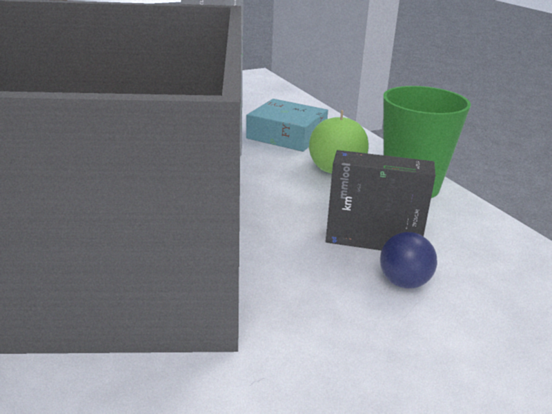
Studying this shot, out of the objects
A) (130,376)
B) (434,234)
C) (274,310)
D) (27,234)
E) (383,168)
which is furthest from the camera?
(434,234)

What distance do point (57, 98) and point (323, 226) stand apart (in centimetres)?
28.5

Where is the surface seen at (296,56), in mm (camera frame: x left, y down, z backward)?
(-98, -721, -2737)

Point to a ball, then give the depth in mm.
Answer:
(408, 260), 413 mm

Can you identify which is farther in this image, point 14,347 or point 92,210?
point 14,347

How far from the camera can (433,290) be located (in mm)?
437

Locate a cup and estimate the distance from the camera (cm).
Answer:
(424, 127), 51.6 cm

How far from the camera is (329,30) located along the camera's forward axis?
2.439 m

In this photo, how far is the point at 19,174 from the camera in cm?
30.2

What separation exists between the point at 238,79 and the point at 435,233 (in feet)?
0.879

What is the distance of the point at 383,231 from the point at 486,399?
16.4 centimetres

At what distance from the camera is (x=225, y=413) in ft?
1.078

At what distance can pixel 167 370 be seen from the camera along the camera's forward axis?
355 millimetres

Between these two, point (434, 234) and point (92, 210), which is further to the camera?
point (434, 234)

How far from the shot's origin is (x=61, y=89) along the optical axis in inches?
21.02

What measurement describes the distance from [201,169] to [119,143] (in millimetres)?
44

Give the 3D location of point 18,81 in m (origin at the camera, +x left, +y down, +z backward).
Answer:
(0.239, -0.117, -0.528)

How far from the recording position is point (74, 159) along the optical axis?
299 millimetres

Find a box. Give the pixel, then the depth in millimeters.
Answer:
(377, 198), 458 millimeters

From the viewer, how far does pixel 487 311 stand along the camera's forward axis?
0.417 m
